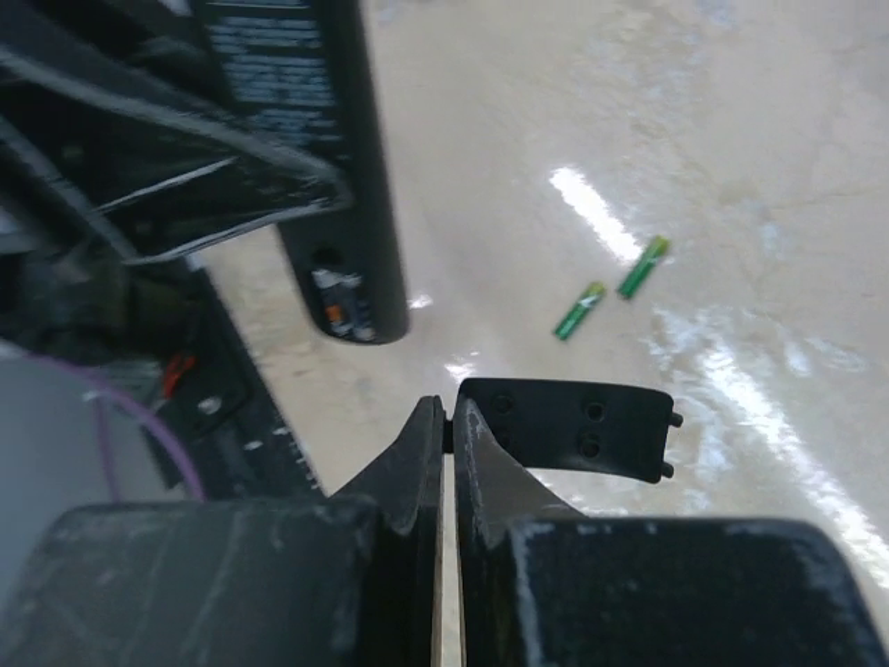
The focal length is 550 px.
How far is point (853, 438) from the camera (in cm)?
29.7
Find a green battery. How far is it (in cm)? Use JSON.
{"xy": [593, 292], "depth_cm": 34.8}
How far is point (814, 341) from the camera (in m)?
0.309
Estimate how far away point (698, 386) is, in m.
0.328
